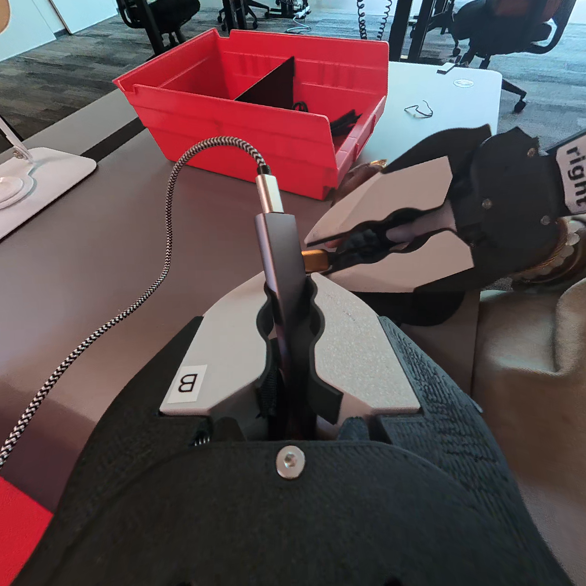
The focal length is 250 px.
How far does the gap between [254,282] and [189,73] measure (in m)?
0.440

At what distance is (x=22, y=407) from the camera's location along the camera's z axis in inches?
8.11

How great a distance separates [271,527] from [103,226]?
0.388 meters

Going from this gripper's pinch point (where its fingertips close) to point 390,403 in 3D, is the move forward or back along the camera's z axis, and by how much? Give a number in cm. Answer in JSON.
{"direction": "back", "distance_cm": 7.9}

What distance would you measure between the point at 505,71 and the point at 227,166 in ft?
9.981

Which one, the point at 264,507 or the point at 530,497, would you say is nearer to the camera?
the point at 264,507

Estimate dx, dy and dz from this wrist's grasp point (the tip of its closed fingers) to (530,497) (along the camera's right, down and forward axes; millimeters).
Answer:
(149, 137, 10)

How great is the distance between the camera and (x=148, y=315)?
0.806 ft

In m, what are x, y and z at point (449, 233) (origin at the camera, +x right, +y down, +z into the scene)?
(0.091, -0.034, 0.143)

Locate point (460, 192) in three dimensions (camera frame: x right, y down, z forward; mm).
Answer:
(101, -61, 149)

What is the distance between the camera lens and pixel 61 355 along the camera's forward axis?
0.228 m

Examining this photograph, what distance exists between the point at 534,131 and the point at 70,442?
2.520 m

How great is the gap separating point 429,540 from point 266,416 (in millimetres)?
146

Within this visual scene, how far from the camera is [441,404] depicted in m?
0.064

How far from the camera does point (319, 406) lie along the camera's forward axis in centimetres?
7.4

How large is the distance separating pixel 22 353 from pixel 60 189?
255 millimetres

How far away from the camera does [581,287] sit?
19.0 cm

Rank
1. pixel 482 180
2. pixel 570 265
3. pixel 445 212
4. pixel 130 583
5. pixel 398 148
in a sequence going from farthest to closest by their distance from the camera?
pixel 398 148
pixel 570 265
pixel 445 212
pixel 482 180
pixel 130 583

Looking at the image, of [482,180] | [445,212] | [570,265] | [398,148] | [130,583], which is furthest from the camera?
[398,148]

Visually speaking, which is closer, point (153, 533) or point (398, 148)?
point (153, 533)

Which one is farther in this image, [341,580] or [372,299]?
[372,299]

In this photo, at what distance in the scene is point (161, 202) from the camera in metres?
0.336

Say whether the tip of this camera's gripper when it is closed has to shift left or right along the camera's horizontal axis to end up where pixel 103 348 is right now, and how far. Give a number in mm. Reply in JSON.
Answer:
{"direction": "left", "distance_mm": 177}

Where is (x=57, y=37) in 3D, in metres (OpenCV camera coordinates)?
(-3.126, -3.393, 3.264)

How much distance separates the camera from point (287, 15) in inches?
122.32

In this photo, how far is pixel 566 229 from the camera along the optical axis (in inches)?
7.43

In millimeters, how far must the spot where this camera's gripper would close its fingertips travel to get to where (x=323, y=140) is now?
177
